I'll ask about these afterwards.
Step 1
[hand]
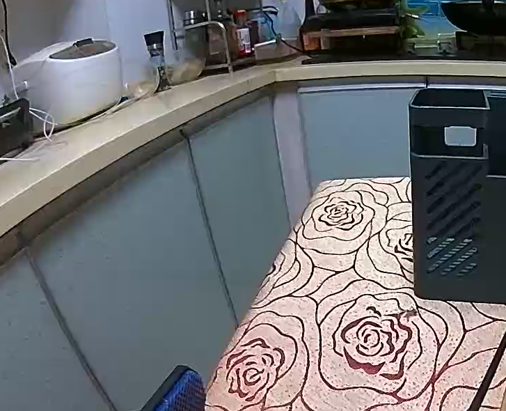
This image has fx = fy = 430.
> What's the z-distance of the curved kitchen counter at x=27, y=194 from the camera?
About 20.7 inches.
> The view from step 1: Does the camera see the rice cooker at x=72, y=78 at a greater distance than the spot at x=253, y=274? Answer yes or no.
No.
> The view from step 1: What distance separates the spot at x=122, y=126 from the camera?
About 30.9 inches.
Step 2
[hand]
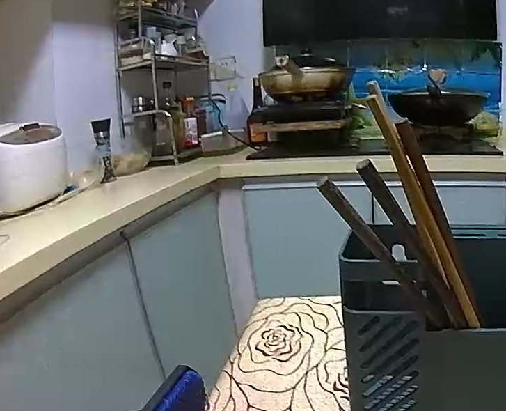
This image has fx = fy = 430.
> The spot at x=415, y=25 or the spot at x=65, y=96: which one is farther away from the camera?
The spot at x=415, y=25.
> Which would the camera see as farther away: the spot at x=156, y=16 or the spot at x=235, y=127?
The spot at x=235, y=127.
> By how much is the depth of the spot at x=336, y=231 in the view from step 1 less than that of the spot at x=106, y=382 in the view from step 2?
9.9 inches.
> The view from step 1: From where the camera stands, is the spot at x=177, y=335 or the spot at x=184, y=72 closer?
The spot at x=177, y=335.
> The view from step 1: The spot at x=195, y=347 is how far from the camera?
About 35.3 inches.
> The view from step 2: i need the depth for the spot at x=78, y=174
About 46.5 inches.
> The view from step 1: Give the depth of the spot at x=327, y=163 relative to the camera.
About 50.0 inches.
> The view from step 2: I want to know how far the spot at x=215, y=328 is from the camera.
About 47.5 inches.
